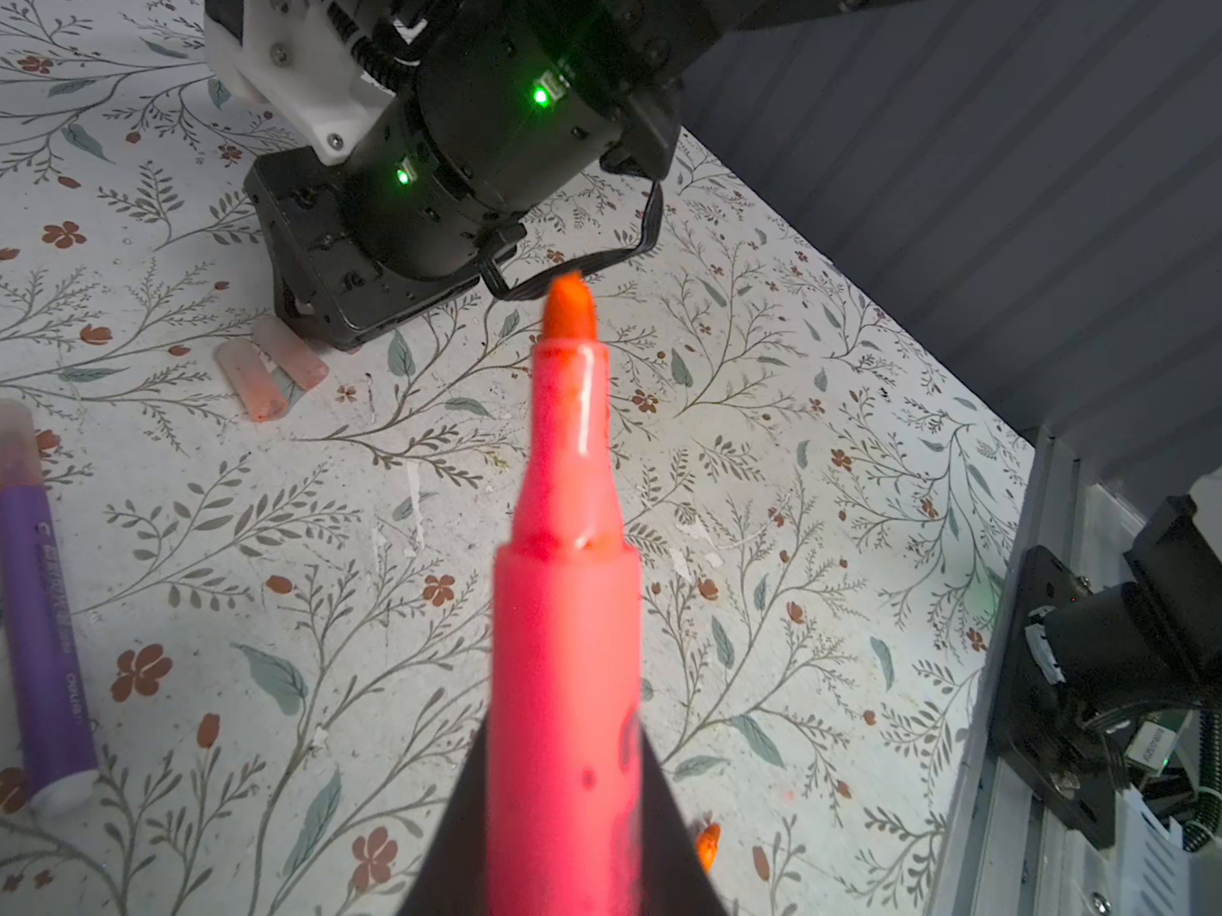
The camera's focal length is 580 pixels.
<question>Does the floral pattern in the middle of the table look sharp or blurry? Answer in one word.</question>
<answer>Sharp</answer>
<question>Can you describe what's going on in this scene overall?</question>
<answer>An uncapped, reddish-pink marker with an orange tip is held upright in front of the camera, above a white surface printed with leaves and flowers. A black robot arm with green lights reaches in at the top, near two small pinkish cylinders, and a purple pen lies on the left. A dark grey ridged wall and more black equipment are on the right.</answer>
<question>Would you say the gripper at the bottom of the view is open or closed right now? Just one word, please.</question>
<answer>Closed</answer>
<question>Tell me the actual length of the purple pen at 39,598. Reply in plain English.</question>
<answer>Physically, the purple pen at 39,598 is about 5.3in in length.</answer>
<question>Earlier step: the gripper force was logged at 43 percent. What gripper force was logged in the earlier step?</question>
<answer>The gripper force was logged at 43 percent.</answer>
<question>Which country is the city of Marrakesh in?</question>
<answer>Morocco</answer>
